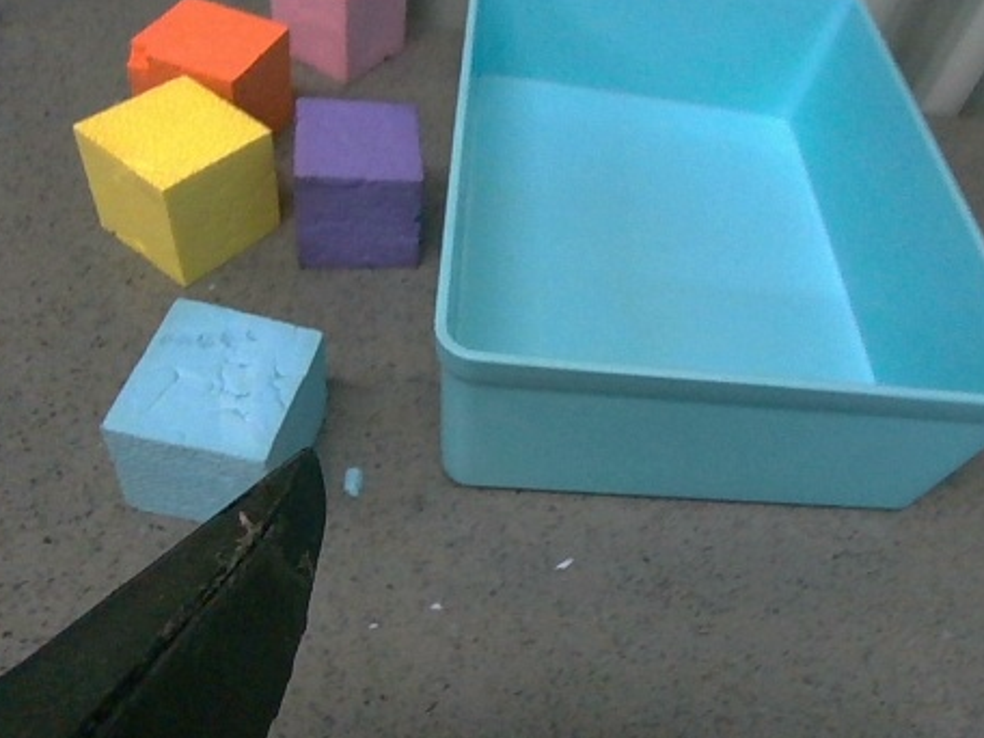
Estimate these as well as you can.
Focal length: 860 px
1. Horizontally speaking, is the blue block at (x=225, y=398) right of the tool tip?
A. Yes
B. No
B
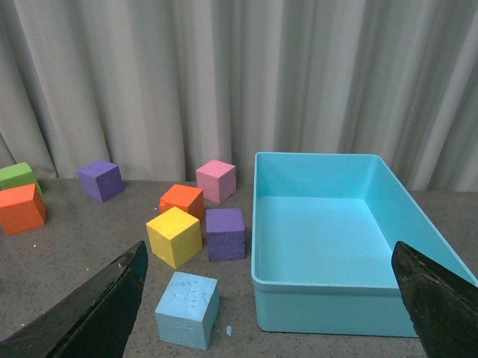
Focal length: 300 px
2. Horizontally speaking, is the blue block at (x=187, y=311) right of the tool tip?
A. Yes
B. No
B
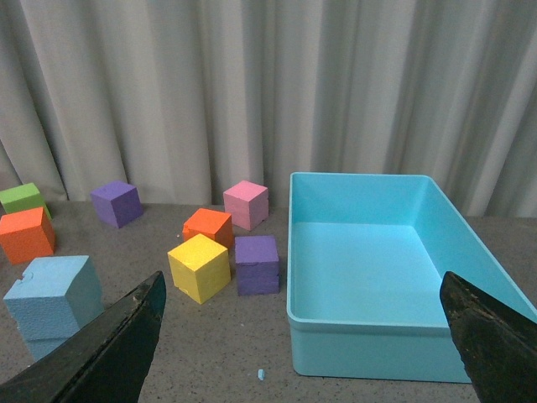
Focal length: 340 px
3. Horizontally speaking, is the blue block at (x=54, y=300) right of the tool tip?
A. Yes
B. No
B
